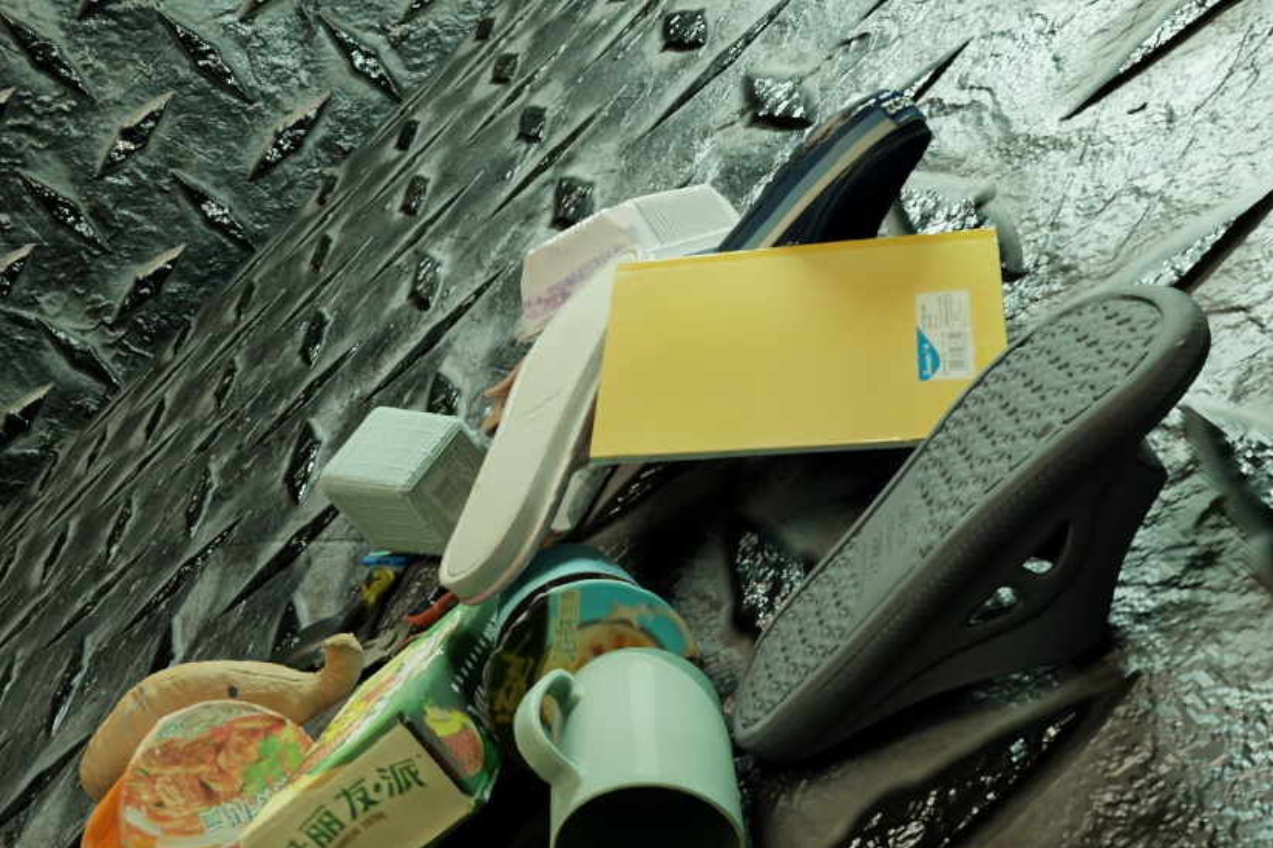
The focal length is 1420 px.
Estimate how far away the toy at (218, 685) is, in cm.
98.5
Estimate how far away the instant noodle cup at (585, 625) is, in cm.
74.9
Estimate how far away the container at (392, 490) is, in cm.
108.1
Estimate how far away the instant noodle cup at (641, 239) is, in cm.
99.5
